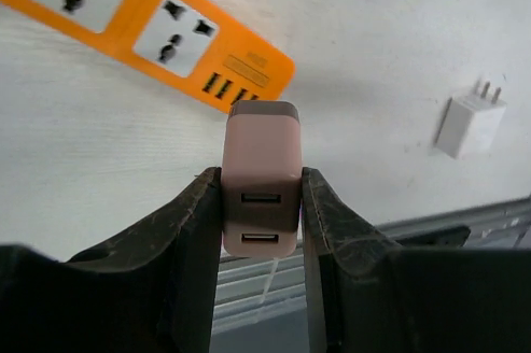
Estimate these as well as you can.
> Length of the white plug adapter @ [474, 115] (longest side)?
8.0cm.
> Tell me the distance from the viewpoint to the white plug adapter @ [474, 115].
39.6cm.
